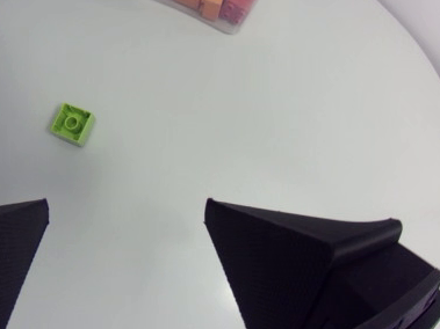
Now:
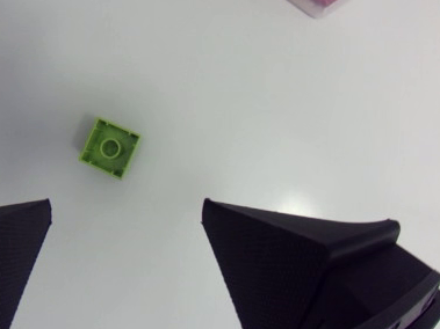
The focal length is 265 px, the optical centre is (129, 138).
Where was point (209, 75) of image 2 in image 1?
[145, 79]
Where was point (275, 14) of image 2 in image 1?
[198, 35]
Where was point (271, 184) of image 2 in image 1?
[195, 153]
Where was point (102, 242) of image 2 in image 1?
[66, 200]
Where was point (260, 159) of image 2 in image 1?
[185, 134]
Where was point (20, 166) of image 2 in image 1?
[9, 145]
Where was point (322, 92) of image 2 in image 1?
[236, 86]
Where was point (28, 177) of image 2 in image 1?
[14, 153]
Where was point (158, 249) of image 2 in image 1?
[109, 204]
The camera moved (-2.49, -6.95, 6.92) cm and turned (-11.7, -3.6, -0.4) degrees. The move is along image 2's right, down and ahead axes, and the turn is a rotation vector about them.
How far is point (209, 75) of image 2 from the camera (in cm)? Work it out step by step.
In image 1: (145, 79)
Lens distortion: small
Without the rotation = (145, 79) rotated by (11.7, 3.6, 0.4) degrees = (164, 18)
Shift in y = 18 - 75 = -57 px
Pixels from centre = 18 - 138 = -120 px
Depth = (focal length * move down - pixels from centre * move ahead) / shift = (265 * (-6.95) - (-120) * 6.92) / (-57) = (-1841.75 - (-830.4)) / (-57) = -1011.35 / (-57) = 17.7 cm
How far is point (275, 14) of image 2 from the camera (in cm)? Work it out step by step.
In image 1: (198, 35)
Lens distortion: too large to triangulate
Estimated depth ≈ 18.2 cm
